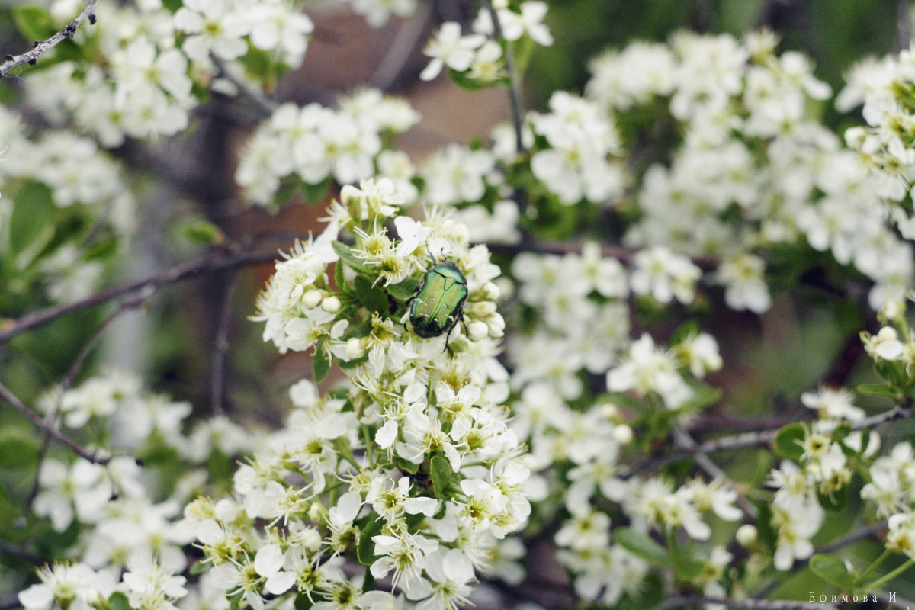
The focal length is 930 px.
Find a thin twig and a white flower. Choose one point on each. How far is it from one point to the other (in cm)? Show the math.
Thin twig: at (69, 383), depth ≈ 24.8 cm
White flower: at (450, 50), depth ≈ 25.2 cm
Offset across the image ≈ 13.5 cm
Depth offset = 25.2 - 24.8 = 0.4 cm
Total distance = √(offset across the image² + depth offset²) = √(13.5² + 0.4²) = 13.5 cm
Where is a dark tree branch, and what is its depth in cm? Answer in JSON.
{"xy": [220, 348], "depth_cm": 27.2}
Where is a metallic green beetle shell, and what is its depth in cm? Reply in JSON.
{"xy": [438, 300], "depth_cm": 19.3}
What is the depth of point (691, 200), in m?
0.33
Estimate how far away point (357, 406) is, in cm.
20.4
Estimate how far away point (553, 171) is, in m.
0.27
